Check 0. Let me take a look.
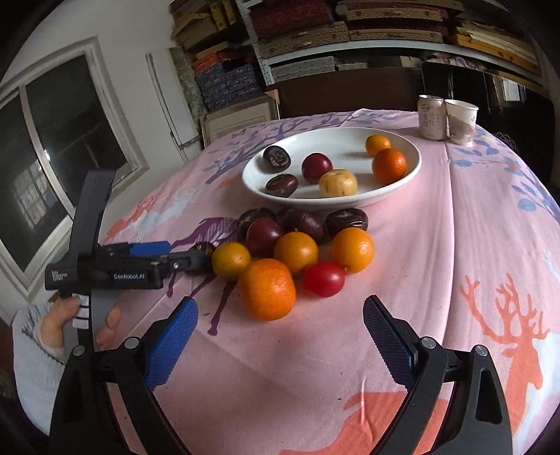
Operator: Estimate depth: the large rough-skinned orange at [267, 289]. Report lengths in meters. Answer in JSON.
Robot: {"result_m": 0.137}
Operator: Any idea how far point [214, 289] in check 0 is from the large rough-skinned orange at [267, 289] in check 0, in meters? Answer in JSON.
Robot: {"result_m": 0.088}
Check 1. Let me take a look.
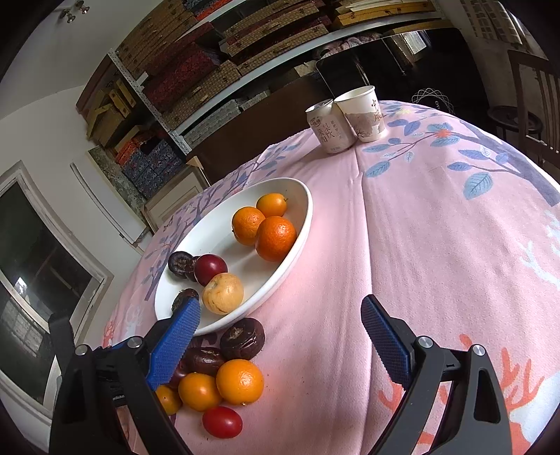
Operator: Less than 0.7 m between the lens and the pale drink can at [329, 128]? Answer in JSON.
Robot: {"result": true}
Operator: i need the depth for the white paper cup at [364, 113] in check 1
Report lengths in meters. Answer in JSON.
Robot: {"result_m": 0.275}
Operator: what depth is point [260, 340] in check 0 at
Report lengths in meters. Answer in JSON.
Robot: {"result_m": 0.147}
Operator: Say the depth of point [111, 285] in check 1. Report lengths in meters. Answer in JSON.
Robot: {"result_m": 1.058}
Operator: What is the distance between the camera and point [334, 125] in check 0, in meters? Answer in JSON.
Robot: {"result_m": 0.483}
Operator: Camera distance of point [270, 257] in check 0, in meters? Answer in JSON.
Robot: {"result_m": 0.199}
